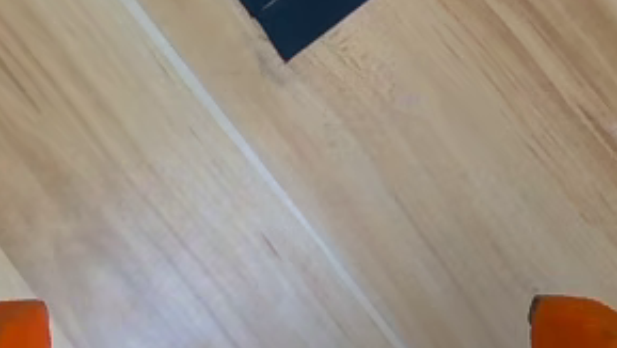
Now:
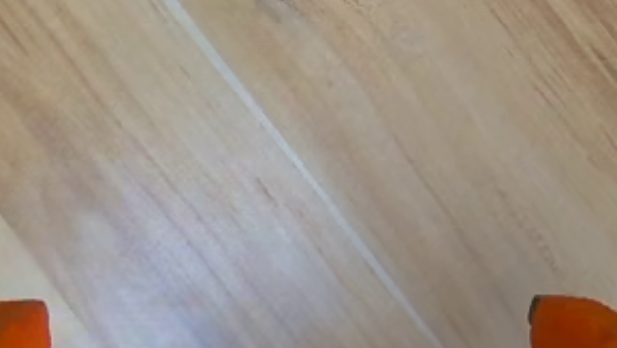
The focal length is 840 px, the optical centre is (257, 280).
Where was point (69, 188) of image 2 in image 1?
[81, 243]
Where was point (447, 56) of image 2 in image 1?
[443, 117]
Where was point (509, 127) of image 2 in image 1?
[503, 184]
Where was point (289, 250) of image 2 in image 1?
[293, 303]
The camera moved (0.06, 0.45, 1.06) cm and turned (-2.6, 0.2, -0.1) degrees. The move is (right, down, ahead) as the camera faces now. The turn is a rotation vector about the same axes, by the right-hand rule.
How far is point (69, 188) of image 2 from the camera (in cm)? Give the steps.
Match in image 1: (81, 243)
Lens distortion: small
With the camera's turn undone = (81, 243) rotated by (2.6, -0.2, 0.1) degrees = (77, 204)
Parallax in y = 204 − 188 = 16 px
Pixels from centre = 204 − 280 = -76 px
Depth = (focal length × move down − pixels from centre × move ahead) ÷ parallax = (840 × 0.45 − (-76) × 1.06) ÷ 16 = (378 − (-80.56)) ÷ 16 = 458.56 ÷ 16 = 28.7 cm
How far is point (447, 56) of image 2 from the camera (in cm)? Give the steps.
Match in image 1: (443, 117)
Lens distortion: small
With the camera's turn undone = (443, 117) rotated by (2.6, -0.2, 0.1) degrees = (442, 78)
Parallax in y = 78 − 56 = 22 px
Pixels from centre = 78 − 280 = -202 px
Depth = (focal length × move down − pixels from centre × move ahead) ÷ parallax = (840 × 0.45 − (-202) × 1.06) ÷ 22 = (378 − (-214.12)) ÷ 22 = 592.12 ÷ 22 = 26.9 cm
